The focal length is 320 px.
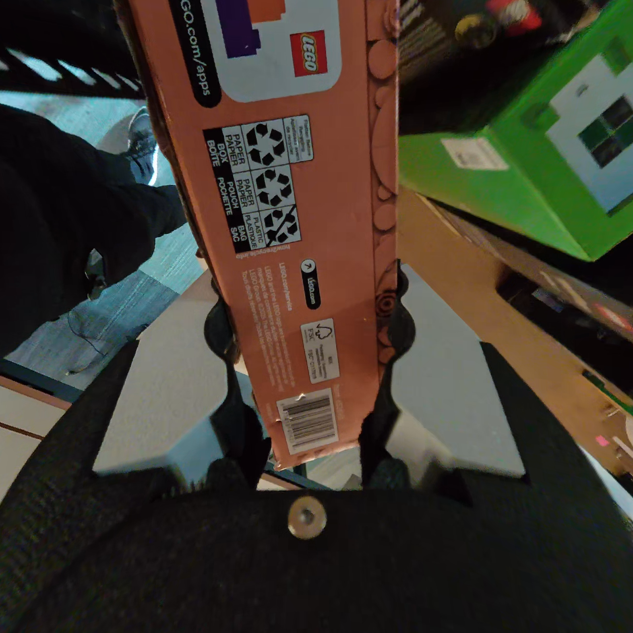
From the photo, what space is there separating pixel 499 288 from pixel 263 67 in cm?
48.4

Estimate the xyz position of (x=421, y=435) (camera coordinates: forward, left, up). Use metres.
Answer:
(0.068, -0.021, -0.024)

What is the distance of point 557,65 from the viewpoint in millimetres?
99

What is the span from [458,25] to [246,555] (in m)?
0.176

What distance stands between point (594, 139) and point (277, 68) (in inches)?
4.36

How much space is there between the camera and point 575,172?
114mm

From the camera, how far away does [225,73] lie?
0.071m

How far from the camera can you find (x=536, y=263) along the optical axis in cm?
22.2

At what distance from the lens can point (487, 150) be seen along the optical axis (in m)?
0.118

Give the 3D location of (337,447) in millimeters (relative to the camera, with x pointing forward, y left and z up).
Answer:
(150, -9, -58)

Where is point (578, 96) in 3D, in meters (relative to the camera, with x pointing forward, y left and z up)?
(0.102, -0.085, 0.072)

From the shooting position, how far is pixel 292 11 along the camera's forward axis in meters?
0.067

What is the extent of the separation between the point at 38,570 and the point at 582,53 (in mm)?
178

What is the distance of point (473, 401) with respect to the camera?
0.245 ft

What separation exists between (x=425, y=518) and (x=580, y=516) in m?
0.027

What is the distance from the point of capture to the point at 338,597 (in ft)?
0.147

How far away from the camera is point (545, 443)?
67 millimetres

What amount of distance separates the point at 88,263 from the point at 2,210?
227 mm
